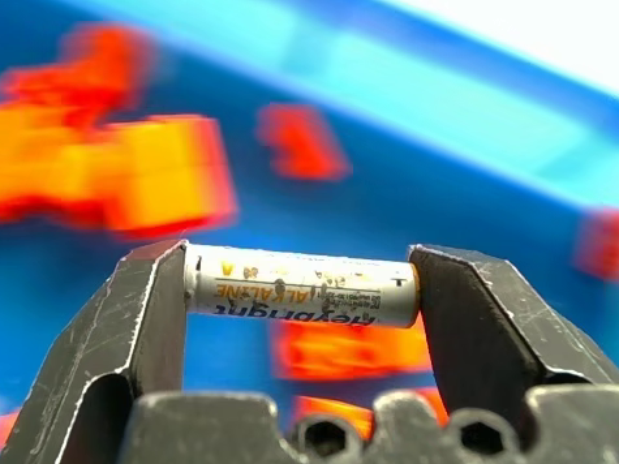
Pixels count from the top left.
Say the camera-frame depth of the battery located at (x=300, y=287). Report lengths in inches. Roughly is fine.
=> about 4 inches
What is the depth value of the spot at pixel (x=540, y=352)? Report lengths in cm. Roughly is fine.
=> about 7 centimetres
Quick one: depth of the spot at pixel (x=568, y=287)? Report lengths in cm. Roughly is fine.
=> about 23 centimetres
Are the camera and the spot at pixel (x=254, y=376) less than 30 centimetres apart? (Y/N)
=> Y
